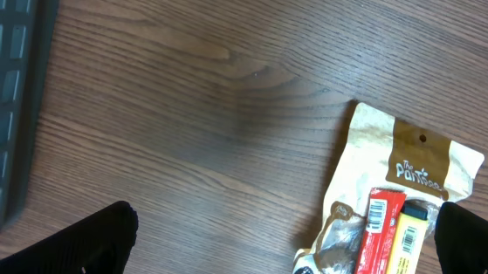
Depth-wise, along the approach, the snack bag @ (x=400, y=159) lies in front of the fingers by 0.147 meters.
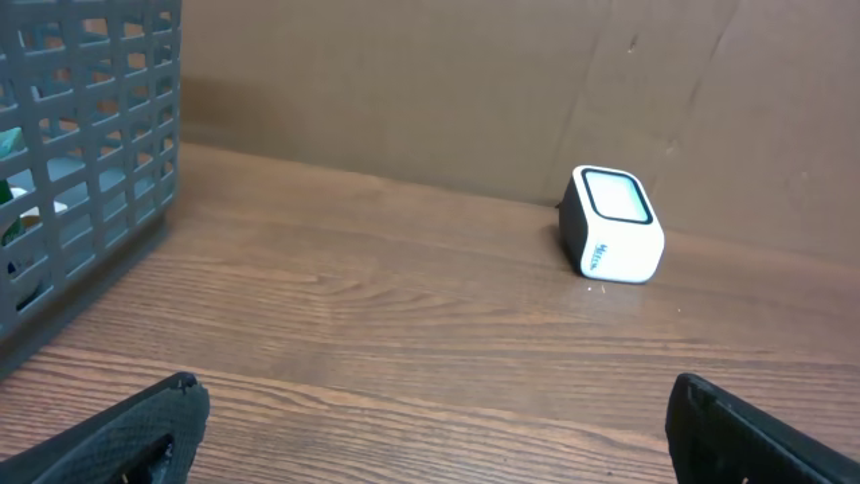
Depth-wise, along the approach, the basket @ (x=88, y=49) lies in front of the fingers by 0.208 meters.
